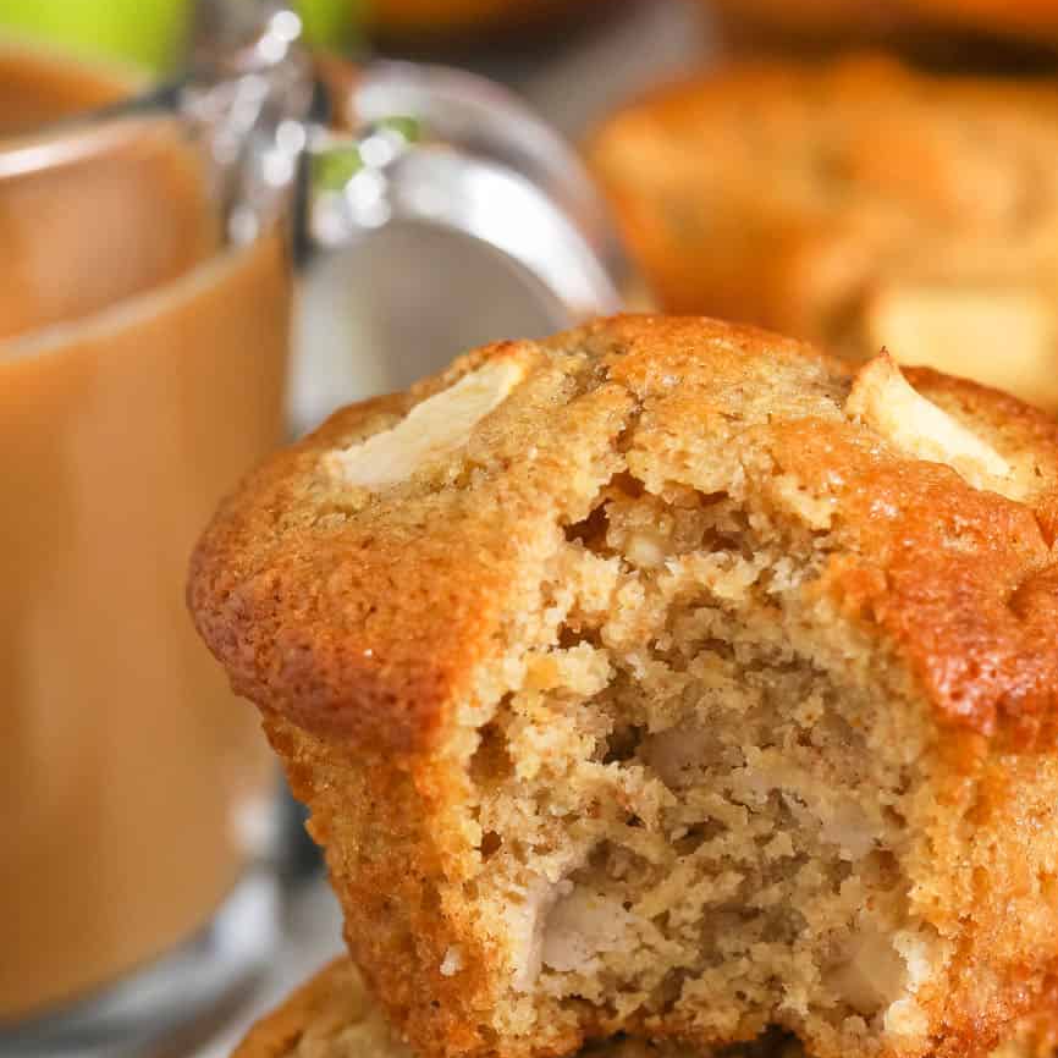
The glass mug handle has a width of 3.5 centimeters.
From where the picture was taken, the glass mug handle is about 41.4 centimeters away.
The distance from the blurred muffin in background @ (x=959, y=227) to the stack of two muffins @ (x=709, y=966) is 17.0 centimeters.
